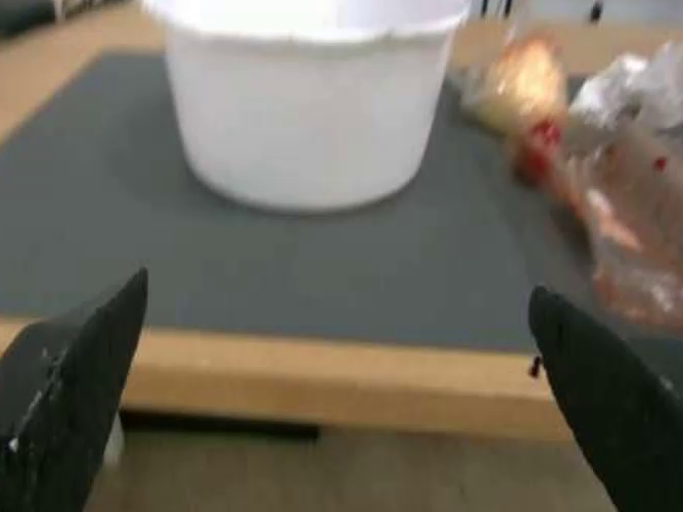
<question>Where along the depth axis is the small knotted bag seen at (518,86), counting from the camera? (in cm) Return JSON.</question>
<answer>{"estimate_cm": 45.2}</answer>
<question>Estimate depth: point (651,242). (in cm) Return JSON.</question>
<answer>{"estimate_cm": 33.9}</answer>
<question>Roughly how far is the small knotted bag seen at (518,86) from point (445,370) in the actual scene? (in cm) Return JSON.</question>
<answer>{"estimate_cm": 26.7}</answer>
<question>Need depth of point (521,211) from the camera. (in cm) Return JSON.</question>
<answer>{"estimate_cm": 37.5}</answer>
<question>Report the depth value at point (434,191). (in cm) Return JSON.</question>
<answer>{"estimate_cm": 38.7}</answer>
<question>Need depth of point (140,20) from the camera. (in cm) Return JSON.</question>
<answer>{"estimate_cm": 69.3}</answer>
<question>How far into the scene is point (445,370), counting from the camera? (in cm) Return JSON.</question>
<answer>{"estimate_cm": 25.8}</answer>
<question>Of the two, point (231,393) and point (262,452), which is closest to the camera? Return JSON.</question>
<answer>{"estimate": "point (231,393)"}</answer>
